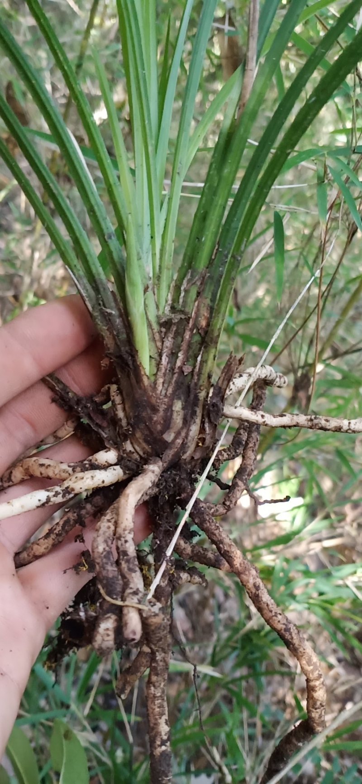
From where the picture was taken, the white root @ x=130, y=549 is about fourteen centimetres away.
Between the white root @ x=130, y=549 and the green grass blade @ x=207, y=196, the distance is ten centimetres.
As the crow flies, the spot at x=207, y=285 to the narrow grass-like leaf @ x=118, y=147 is four centimetres.
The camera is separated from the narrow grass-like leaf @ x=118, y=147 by fourteen centimetres.
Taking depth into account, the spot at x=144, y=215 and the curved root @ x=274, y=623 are twelve centimetres apart.
